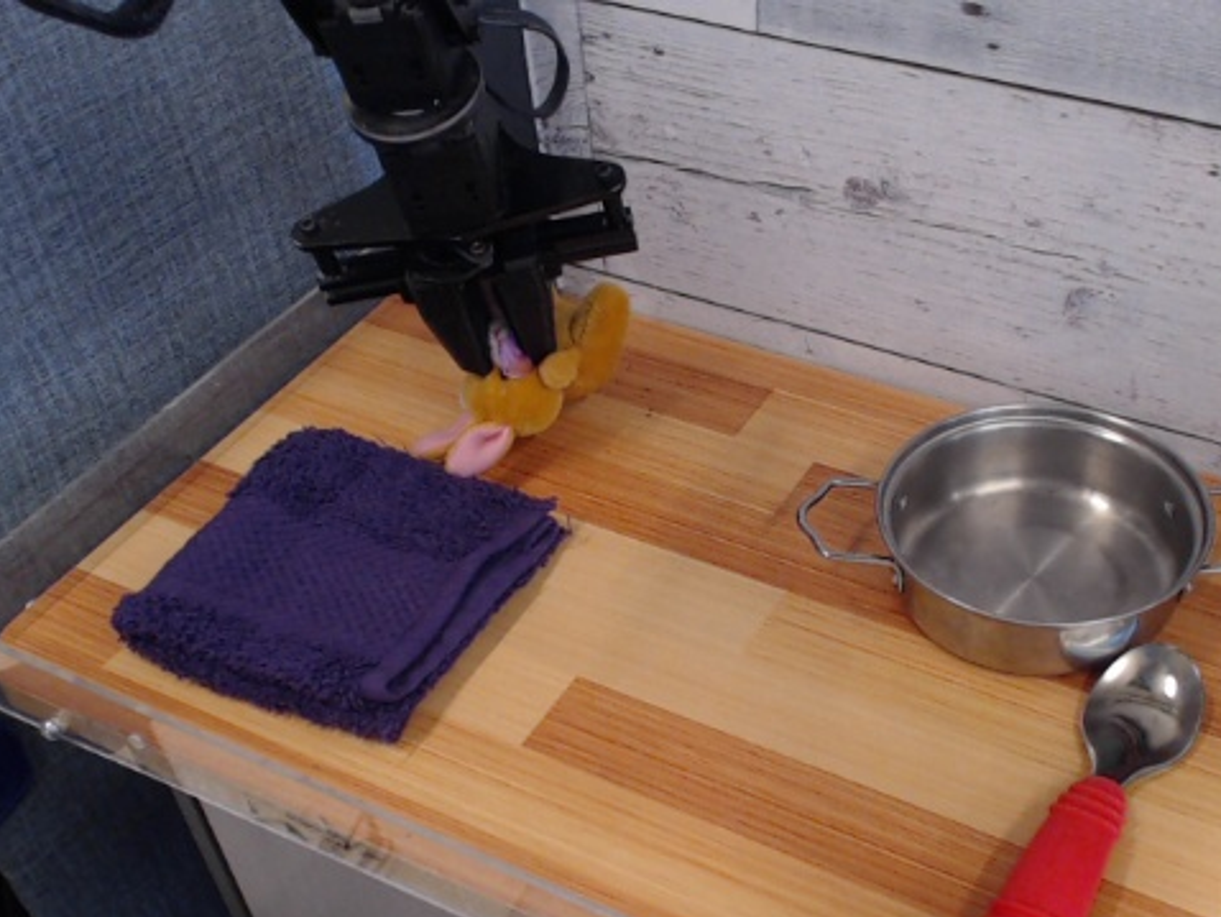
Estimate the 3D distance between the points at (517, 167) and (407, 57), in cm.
6.9
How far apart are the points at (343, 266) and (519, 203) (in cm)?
6.4
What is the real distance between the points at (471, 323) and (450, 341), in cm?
0.9
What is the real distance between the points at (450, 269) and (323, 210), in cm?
4.1
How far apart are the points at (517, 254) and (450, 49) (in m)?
0.071
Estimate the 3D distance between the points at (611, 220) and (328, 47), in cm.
9.9
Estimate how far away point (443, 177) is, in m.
0.447
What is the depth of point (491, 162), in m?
0.458
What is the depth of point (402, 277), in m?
0.478
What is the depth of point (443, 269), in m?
0.482
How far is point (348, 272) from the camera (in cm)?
48.6
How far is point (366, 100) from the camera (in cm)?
42.2
